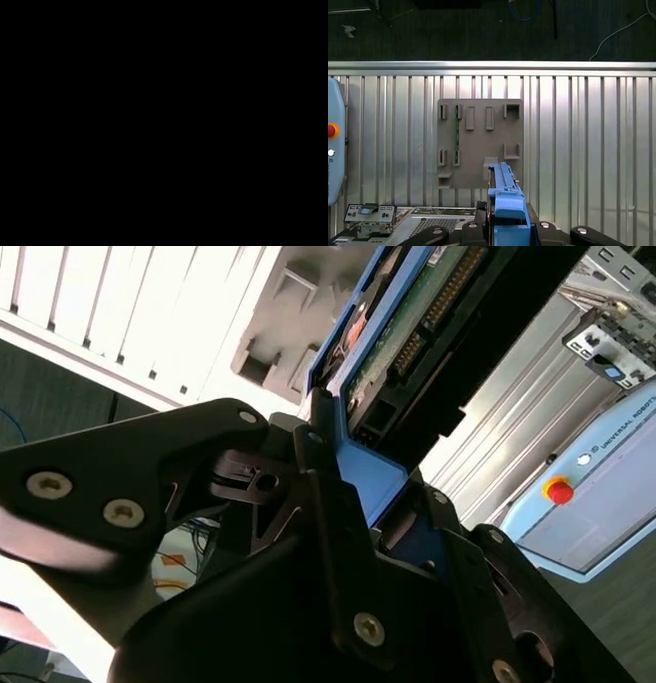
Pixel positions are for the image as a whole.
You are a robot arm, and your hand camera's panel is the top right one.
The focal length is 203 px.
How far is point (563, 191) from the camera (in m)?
0.50
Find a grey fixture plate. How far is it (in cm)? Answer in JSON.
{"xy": [478, 141], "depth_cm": 48.6}
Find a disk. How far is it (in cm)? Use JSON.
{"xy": [505, 197], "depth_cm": 12.6}
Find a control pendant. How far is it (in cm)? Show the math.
Location: (334, 149)
Endpoints: (337, 80), (337, 199)
Size in pixels = 199 - 80 = 119 px
Physical size ~ 27.4 cm
Distance = focal length * physical size / size in pixels = 203 * 27.4 / 119 = 46.7 cm
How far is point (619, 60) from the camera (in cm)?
131.2
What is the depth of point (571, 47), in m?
1.31
